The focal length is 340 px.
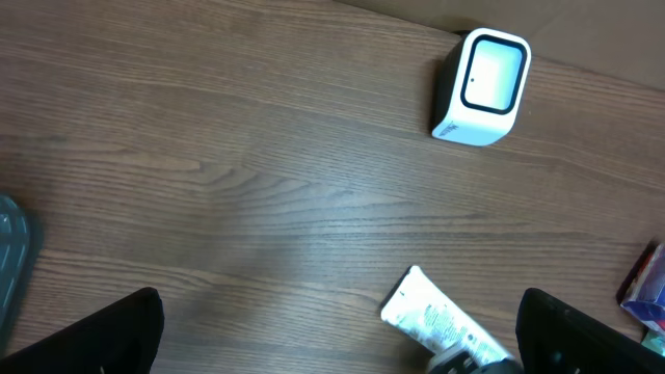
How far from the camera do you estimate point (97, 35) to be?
1.296ft

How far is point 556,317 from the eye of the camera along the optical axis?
7.6 centimetres

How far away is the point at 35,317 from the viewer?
0.344m

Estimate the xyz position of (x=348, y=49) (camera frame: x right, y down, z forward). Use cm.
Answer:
(1.8, -18.7, 45.4)

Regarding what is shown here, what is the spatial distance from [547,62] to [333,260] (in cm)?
44.4

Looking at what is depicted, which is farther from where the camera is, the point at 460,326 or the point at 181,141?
the point at 460,326

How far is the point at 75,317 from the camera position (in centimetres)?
35.0

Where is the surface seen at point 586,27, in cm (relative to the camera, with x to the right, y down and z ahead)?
(33.1, -21.2, 43.9)

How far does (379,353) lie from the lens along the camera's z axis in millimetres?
405

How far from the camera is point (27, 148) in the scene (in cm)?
36.4

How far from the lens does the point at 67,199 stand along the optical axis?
36.4cm

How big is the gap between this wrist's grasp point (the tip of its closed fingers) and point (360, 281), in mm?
329

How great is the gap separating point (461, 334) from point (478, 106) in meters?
0.282

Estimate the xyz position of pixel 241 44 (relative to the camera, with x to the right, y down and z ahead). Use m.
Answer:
(-0.119, -0.183, 0.427)

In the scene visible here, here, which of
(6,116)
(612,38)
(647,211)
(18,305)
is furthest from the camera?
(647,211)

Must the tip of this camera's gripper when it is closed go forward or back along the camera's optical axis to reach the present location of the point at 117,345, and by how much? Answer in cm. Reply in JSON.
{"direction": "back", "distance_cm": 1.8}

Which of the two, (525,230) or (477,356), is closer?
(477,356)

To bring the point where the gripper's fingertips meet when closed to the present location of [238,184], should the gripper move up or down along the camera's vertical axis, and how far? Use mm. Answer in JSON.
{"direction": "up", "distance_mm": 38}

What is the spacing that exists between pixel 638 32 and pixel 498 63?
0.696 ft

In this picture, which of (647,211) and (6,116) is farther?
(647,211)

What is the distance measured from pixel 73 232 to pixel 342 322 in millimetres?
316

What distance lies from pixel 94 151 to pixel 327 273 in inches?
11.88

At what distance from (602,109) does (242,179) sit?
554 millimetres

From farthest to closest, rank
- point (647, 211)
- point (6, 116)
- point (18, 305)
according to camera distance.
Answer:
point (647, 211) → point (6, 116) → point (18, 305)

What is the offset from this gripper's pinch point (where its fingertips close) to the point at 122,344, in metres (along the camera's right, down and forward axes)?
(-0.049, 0.003, -0.016)

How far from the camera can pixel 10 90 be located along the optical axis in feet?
1.212

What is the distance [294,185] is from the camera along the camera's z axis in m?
0.414
